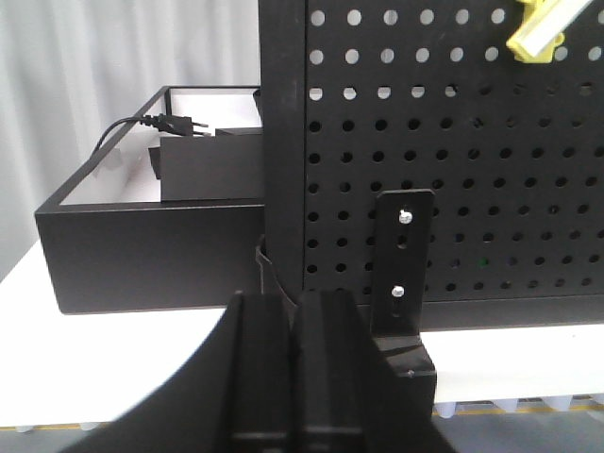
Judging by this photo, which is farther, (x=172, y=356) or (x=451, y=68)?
(x=172, y=356)

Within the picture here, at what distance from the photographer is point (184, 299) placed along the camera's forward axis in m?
0.296

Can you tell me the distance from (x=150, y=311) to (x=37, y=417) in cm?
8.1

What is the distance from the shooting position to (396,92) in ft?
0.710

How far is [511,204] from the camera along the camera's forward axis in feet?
0.801

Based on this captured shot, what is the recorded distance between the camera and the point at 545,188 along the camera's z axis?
0.241 m

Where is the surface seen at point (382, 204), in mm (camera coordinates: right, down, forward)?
(46, -1, 237)

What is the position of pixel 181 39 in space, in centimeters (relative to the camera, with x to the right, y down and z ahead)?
(-20.6, -31.3, 87.0)

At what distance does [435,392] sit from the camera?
0.253 m

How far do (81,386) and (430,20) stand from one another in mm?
250

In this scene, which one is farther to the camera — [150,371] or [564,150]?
[150,371]

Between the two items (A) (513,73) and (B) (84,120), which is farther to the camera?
(B) (84,120)

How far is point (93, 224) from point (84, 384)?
87 mm

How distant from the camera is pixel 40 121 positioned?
919 mm

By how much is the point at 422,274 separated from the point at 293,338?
0.581 ft

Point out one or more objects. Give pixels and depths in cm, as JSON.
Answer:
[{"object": "screwed bracket", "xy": [405, 269], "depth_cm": 25.4}, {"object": "yellow lever", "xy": [541, 28], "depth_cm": 19.2}, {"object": "white desk", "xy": [113, 378], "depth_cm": 25.3}, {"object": "black tray", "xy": [142, 245], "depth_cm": 27.7}]

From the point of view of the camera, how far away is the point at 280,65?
20.7 cm

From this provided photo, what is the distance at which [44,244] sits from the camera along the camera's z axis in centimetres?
27.2
